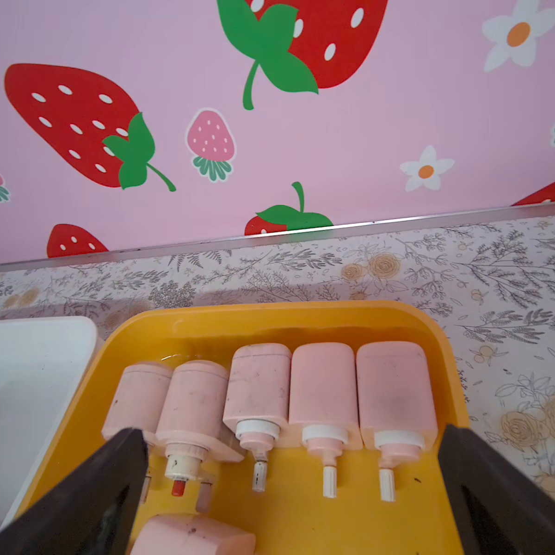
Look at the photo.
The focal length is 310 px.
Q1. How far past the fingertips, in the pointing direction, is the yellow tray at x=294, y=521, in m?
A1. About 0.085m.

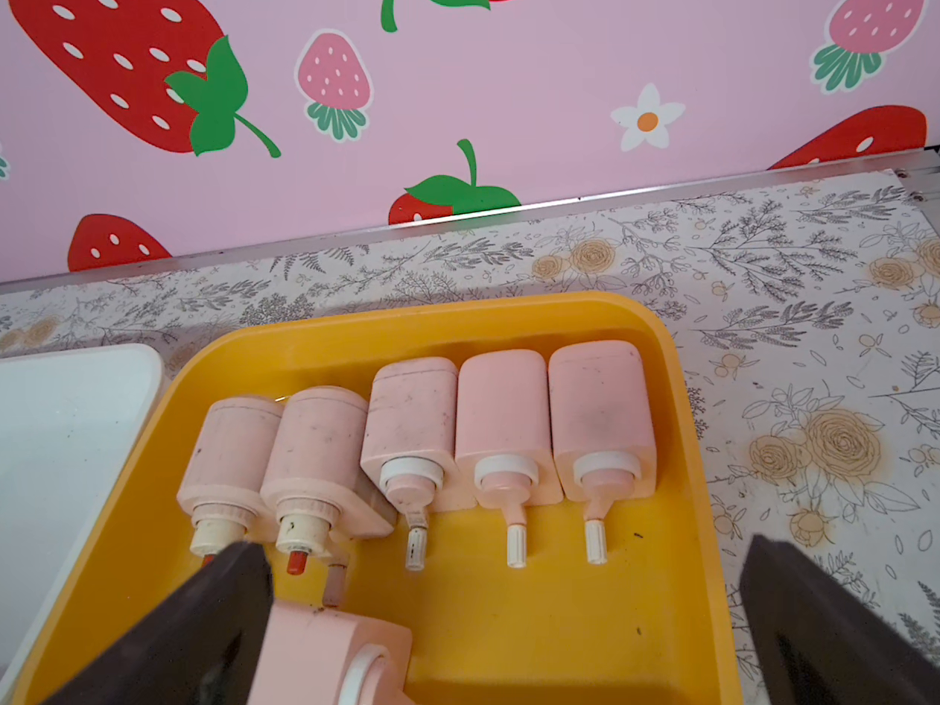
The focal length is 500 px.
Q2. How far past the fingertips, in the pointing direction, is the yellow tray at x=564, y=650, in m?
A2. About 0.100m.

